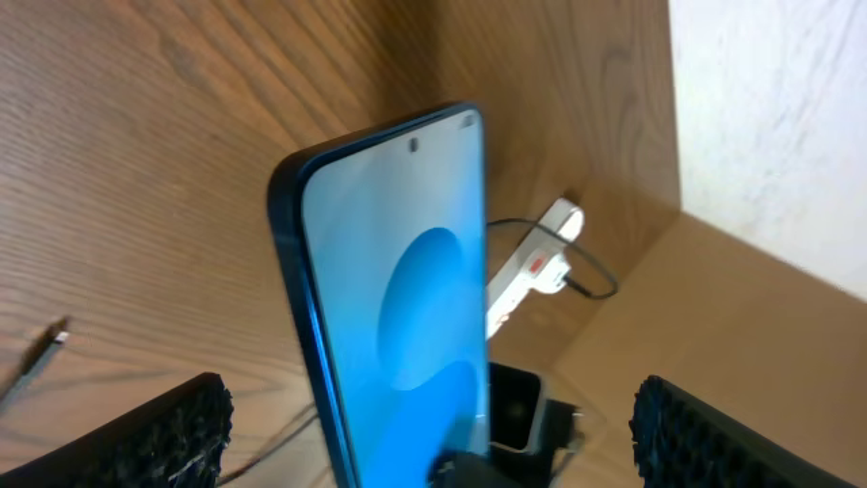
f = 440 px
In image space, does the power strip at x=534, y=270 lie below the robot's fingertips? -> no
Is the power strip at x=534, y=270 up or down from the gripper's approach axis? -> down
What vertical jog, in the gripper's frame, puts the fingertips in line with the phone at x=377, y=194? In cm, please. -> up by 4.2cm
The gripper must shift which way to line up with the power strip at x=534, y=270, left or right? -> right
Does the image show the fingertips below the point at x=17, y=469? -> no
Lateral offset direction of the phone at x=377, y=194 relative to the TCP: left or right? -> left
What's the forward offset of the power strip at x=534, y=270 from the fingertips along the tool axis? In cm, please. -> approximately 36.8cm
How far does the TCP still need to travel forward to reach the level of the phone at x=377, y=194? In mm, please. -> approximately 15mm
